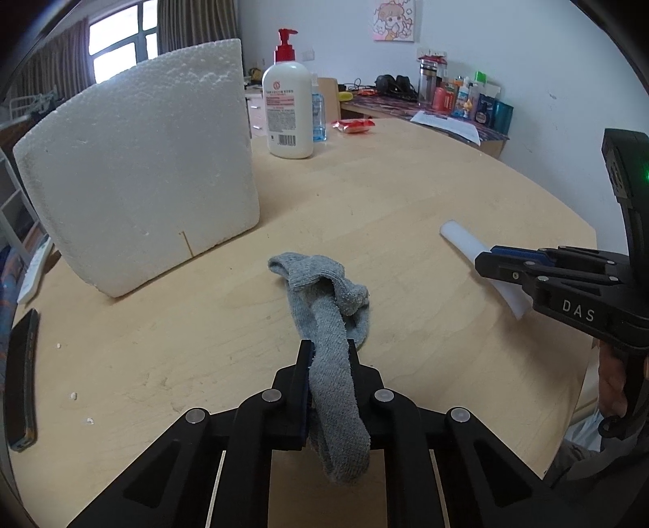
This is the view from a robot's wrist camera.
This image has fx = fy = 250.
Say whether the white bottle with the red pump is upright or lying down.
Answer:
upright
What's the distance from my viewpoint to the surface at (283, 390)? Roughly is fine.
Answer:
~81 mm
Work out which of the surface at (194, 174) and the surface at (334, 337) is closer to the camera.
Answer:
the surface at (334, 337)
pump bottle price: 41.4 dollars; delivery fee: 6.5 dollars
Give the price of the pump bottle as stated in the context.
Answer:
41.4 dollars
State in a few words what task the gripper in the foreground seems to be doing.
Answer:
picking up a grey sock
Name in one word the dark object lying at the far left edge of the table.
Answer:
phone
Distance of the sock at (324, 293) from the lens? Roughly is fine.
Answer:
~115 mm
